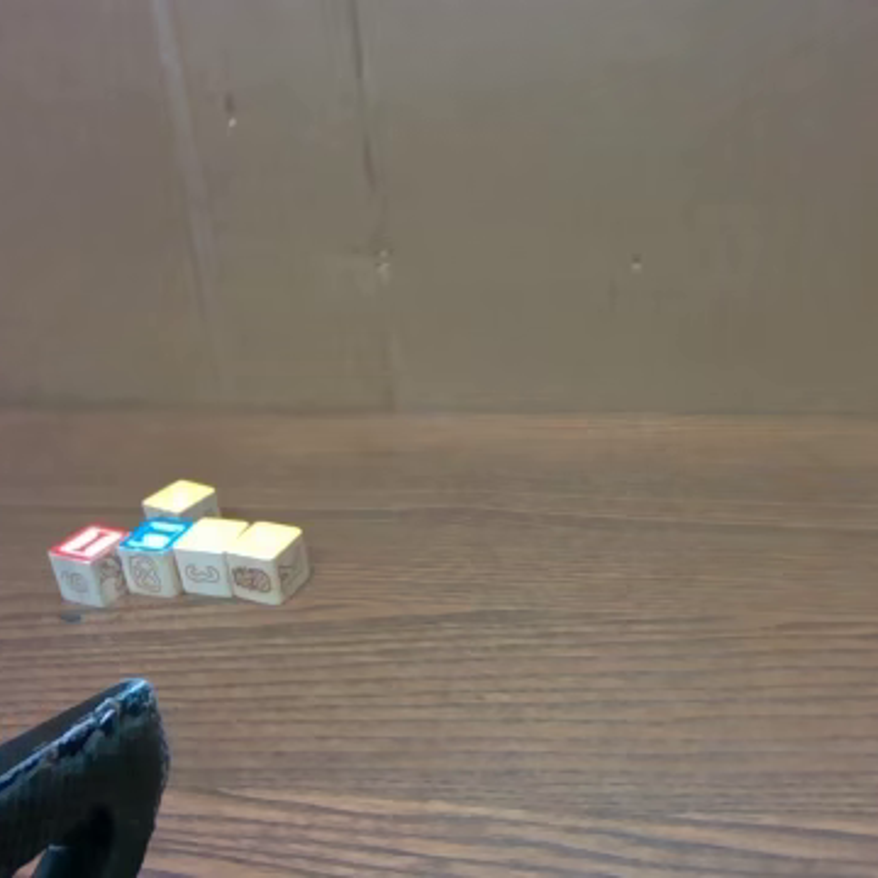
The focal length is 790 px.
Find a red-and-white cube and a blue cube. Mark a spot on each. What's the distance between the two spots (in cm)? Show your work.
Red-and-white cube: pixel (89, 562), depth ≈ 41.0 cm
Blue cube: pixel (154, 559), depth ≈ 41.7 cm
Gap across the image ≈ 3.1 cm
Depth gap = 41.7 - 41.0 = 0.7 cm
Straight-line distance = sqrt(gap across the image^2 + depth gap^2) = sqrt(3.1^2 + 0.7^2) = 3.2 cm
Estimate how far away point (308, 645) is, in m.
0.391
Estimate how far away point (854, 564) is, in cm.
43.8
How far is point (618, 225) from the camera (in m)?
0.573
